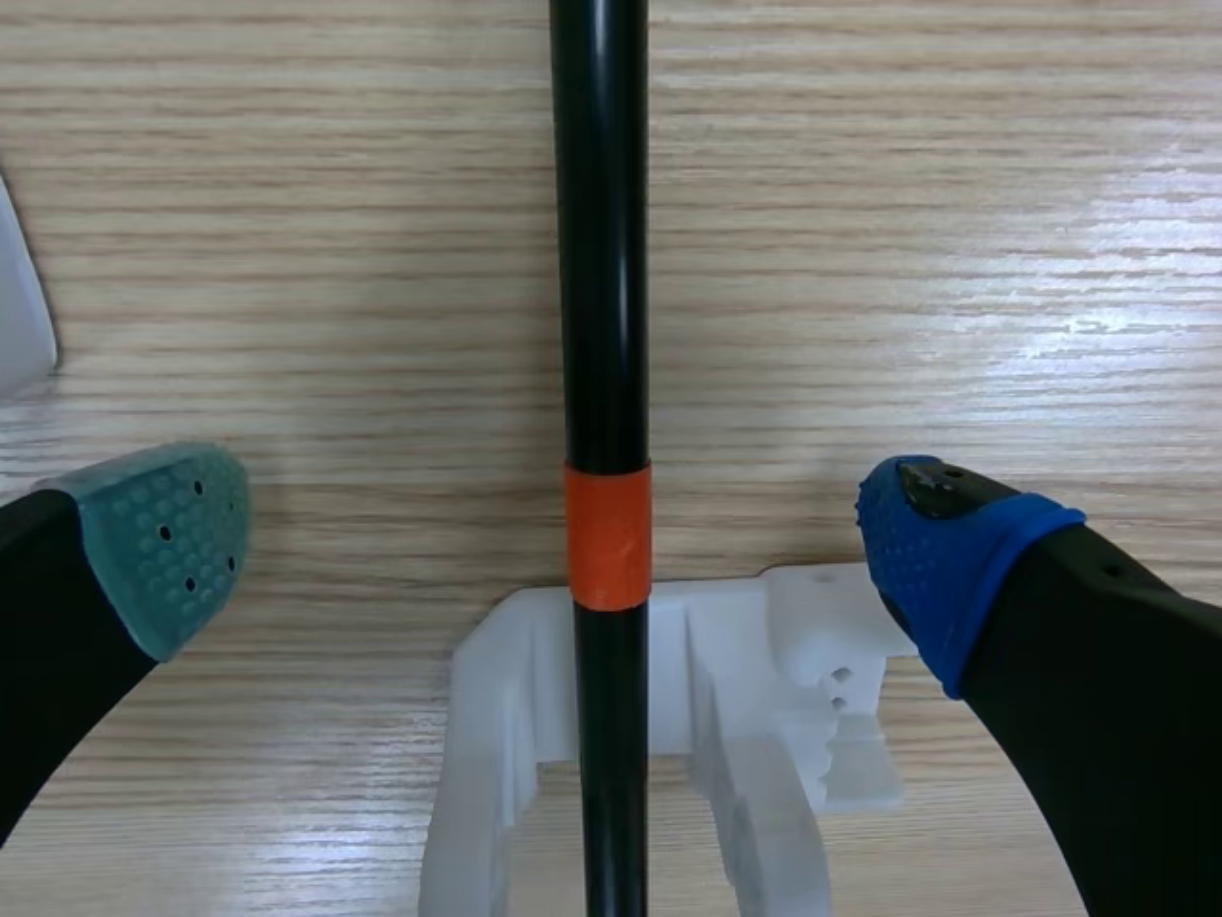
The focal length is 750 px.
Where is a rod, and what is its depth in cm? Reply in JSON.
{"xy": [600, 71], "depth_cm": 8.5}
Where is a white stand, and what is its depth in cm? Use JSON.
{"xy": [766, 663], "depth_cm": 13.3}
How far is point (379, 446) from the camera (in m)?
0.131
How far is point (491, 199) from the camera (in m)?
0.114
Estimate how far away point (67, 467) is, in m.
0.129
